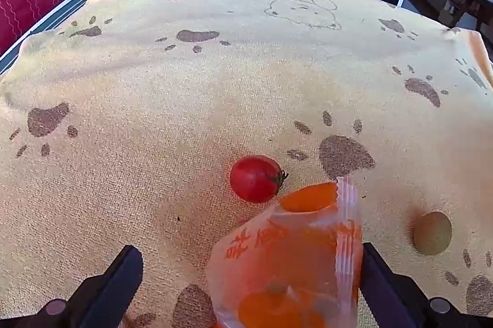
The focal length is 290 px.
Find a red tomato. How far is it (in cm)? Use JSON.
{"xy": [256, 176], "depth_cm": 15.9}
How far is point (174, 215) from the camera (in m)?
0.163
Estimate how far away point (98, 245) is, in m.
0.146
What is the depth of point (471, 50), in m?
0.349
